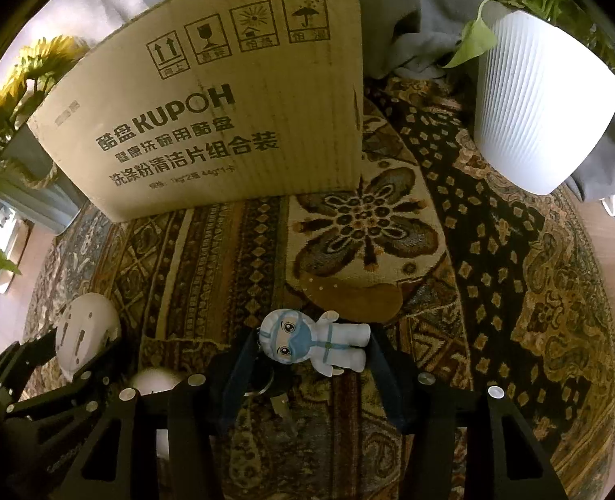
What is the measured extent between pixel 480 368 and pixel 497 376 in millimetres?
14

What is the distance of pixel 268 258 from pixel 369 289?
0.205 feet

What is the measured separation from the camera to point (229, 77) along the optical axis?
0.299ft

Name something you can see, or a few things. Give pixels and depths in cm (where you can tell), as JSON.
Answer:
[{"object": "brown leather tag", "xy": [355, 299], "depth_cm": 12.9}, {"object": "white ribbed plant pot", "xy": [544, 101]}]

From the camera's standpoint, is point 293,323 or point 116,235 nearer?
point 293,323

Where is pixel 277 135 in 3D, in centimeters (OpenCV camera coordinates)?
(-1.6, -6.2, 12.5)

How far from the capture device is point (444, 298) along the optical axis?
0.122 meters

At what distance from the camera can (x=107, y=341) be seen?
0.108 m

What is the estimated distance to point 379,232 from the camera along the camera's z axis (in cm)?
15.0

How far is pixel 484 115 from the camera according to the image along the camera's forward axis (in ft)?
0.504

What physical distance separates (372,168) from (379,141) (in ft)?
0.123

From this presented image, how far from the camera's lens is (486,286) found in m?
0.121

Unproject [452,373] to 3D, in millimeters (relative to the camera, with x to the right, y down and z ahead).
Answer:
(75, 62, 101)

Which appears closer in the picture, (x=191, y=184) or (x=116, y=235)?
(x=191, y=184)

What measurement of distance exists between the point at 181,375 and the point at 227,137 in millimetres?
137

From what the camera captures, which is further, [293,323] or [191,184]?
[191,184]

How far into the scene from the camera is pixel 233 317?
0.133m

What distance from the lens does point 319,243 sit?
5.94 inches
